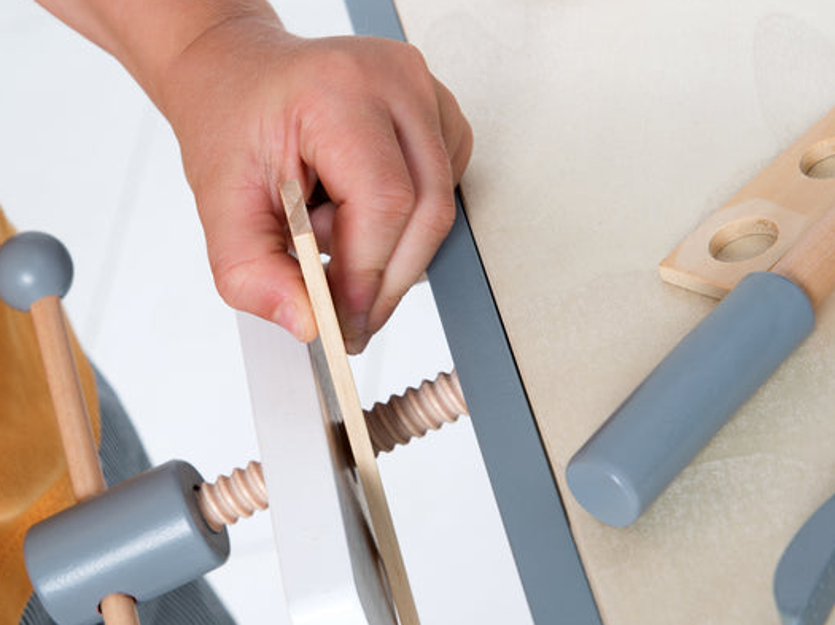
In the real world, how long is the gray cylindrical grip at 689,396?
68 mm
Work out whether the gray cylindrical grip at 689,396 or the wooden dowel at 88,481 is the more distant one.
the wooden dowel
